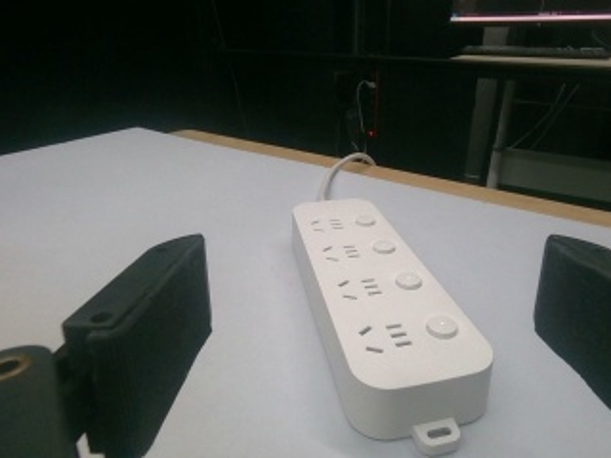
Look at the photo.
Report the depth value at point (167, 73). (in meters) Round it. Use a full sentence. Point (167, 73) sits 1.18 meters from the camera.
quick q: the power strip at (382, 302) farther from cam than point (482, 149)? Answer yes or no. no
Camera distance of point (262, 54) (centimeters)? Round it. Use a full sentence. Looking through the camera, point (262, 54) is about 136 centimeters away.
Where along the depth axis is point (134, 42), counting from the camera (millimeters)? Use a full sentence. From where the picture was taken, point (134, 42) is about 1055 millimeters away.
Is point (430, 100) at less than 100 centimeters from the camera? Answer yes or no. no
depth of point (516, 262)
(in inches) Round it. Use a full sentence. The estimated depth of point (516, 262) from the camera is 12 inches.
